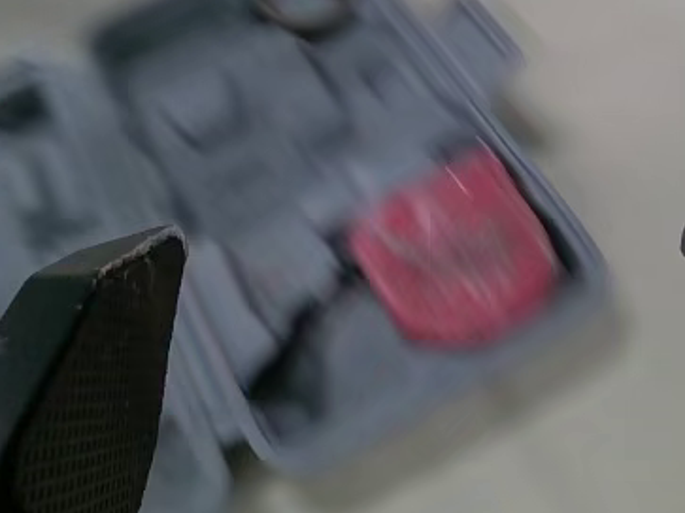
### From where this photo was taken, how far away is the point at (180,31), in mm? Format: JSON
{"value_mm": 309}

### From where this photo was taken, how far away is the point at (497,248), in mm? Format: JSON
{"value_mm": 235}

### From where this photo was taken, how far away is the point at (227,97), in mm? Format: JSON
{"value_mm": 289}

